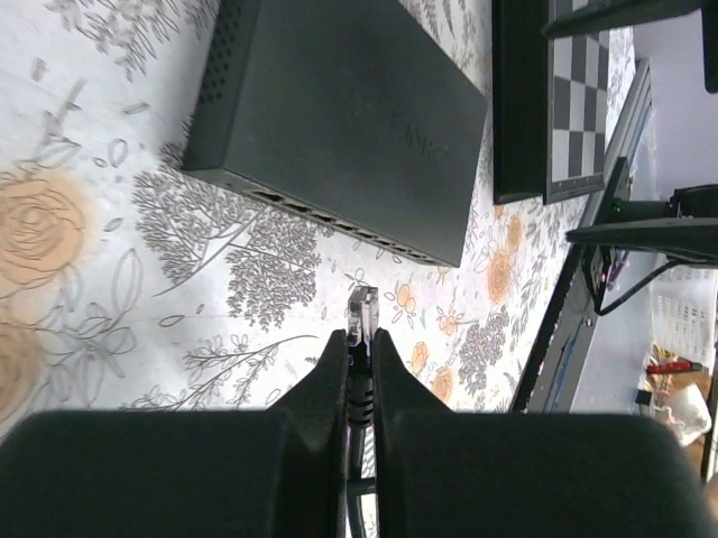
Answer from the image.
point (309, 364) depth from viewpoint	8.6 inches
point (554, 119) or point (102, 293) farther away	point (554, 119)
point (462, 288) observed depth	12.8 inches
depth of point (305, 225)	8.3 inches
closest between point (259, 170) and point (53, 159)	point (53, 159)
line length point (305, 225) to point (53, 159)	3.9 inches
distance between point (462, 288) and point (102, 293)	9.1 inches
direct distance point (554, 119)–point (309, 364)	9.6 inches
